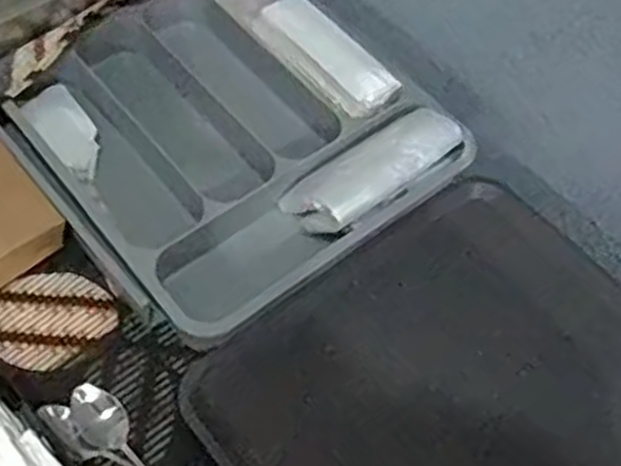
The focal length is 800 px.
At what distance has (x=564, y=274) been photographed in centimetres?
70.4

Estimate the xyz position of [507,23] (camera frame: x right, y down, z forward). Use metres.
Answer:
(0.179, -0.192, 0.742)

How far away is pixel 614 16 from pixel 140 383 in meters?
0.484

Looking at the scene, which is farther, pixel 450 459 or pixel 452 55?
pixel 452 55

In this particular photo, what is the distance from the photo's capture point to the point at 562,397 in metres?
0.670

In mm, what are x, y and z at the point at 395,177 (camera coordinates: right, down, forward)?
(70, -46, 673)

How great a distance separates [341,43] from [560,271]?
28.1 cm

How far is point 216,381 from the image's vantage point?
62.5 cm

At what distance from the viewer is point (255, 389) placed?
24.95 inches

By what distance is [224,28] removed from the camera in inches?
31.56

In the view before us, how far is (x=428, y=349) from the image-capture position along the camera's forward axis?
682mm

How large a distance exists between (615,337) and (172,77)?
0.471 m

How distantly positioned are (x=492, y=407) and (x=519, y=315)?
8.4 cm

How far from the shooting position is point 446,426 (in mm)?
652

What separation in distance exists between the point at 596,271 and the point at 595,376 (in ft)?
0.294

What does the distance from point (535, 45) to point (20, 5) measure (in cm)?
48.4

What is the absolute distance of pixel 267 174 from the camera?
2.345 feet

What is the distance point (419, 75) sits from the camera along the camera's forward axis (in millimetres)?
849

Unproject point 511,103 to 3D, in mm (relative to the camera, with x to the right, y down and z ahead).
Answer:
(193, -125, 786)

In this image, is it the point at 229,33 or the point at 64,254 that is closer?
the point at 64,254
